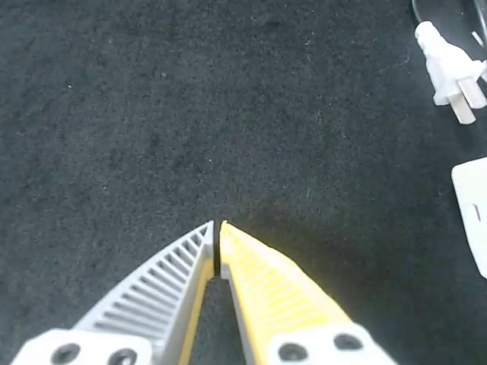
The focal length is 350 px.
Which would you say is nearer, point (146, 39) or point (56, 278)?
point (56, 278)

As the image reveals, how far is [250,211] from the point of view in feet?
0.492

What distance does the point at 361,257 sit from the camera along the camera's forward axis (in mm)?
146

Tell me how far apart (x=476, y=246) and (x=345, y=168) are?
5.9 centimetres

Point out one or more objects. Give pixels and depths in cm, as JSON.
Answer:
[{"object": "plug", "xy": [449, 72], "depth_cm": 14.6}]

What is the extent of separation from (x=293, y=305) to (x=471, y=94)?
12.0cm

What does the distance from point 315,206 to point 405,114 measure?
2.39 inches

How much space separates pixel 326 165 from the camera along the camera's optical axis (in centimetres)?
15.5

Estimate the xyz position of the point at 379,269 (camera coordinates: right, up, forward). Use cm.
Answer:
(6.0, -3.8, 14.5)

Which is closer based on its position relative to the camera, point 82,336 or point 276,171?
point 82,336

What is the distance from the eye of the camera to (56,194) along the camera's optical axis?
15.2cm

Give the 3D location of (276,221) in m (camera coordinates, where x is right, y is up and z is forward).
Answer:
(0.017, -0.019, 0.149)

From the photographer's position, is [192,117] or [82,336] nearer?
[82,336]

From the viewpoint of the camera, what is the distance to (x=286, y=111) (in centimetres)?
16.1

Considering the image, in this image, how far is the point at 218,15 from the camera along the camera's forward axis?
0.172m

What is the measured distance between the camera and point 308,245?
5.78 inches

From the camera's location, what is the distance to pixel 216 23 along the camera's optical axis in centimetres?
17.2

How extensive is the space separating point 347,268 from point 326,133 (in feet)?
0.195
